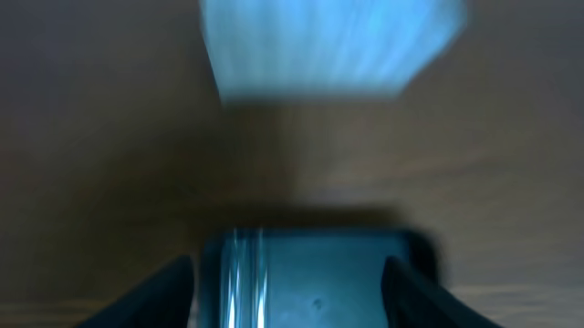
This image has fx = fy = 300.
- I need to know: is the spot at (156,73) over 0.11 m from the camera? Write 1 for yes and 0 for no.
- 1
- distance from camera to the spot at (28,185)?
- 0.243 m
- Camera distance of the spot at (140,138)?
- 0.259 m
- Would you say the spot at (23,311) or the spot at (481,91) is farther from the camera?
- the spot at (481,91)
